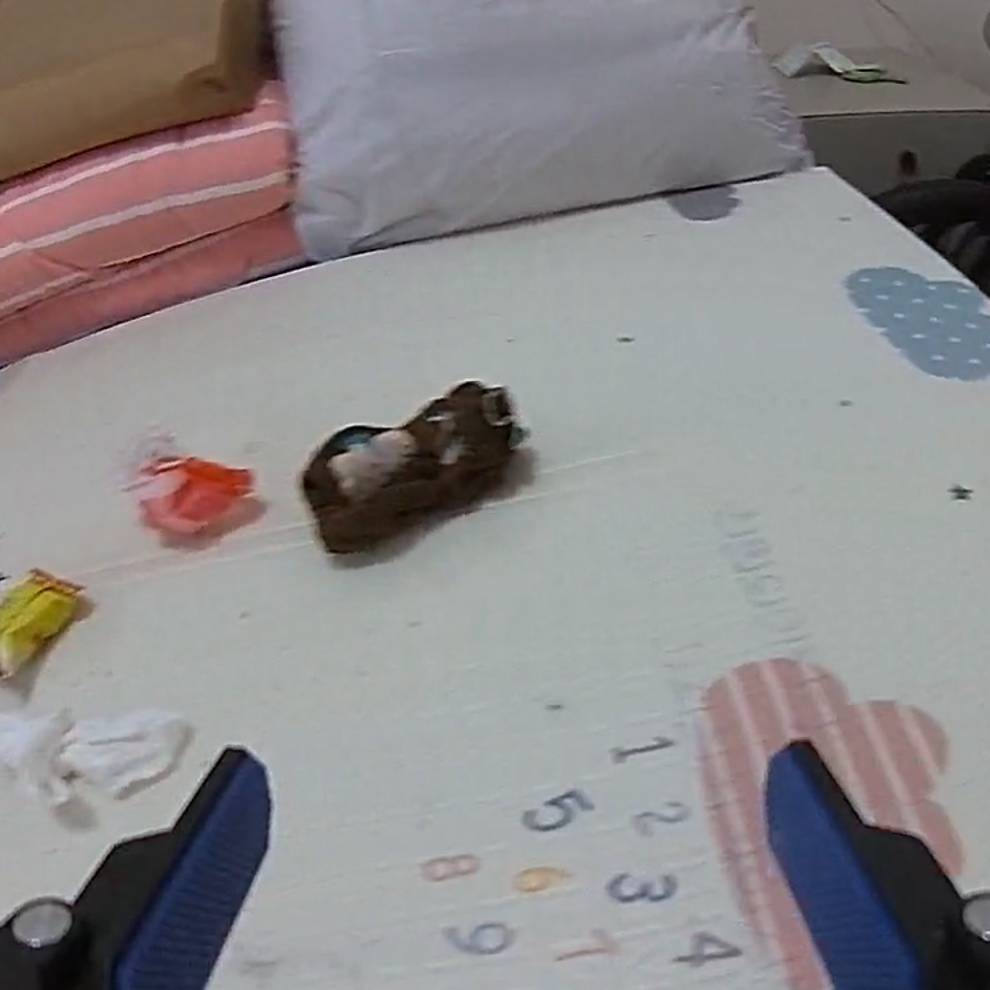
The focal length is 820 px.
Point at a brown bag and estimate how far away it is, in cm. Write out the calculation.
Pixel: (415, 469)
Edges: (309, 510), (517, 423)
Apparent size = √((517 - 309)² + (510 - 423)²) = 225 px
Actual size ≈ 12.9 cm
Distance = focal length · actual size / apparent size = 820 · 12.9 / 225 = 47.0 cm
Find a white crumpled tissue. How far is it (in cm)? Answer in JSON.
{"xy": [85, 749], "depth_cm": 37.2}
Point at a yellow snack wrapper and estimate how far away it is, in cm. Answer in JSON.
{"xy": [25, 622], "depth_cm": 42.4}
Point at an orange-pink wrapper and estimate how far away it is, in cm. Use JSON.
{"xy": [195, 496], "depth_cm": 46.9}
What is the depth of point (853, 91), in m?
1.013
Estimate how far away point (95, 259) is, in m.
0.714
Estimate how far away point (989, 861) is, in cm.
26.9
